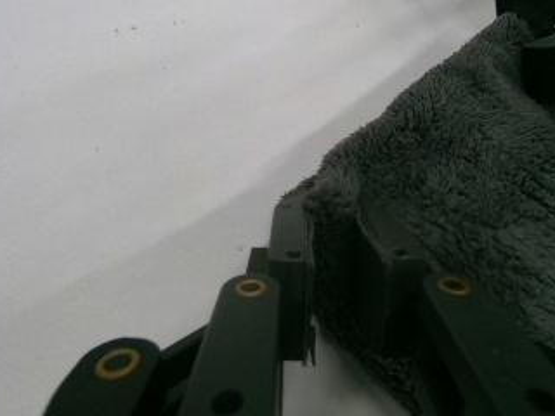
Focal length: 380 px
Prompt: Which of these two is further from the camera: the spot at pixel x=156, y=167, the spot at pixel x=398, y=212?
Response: spot at pixel x=156, y=167

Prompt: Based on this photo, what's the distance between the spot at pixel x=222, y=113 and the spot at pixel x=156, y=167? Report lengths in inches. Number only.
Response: 1.2

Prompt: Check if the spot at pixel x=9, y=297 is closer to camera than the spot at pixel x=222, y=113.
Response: yes

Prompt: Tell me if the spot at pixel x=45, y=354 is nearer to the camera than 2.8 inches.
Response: no

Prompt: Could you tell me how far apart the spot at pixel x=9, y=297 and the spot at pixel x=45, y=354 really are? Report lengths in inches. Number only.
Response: 0.7

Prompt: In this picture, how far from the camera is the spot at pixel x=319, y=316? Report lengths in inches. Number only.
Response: 3.6

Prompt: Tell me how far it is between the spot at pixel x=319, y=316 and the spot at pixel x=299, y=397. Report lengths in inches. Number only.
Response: 1.0

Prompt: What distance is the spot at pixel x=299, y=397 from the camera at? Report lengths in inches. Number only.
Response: 3.8

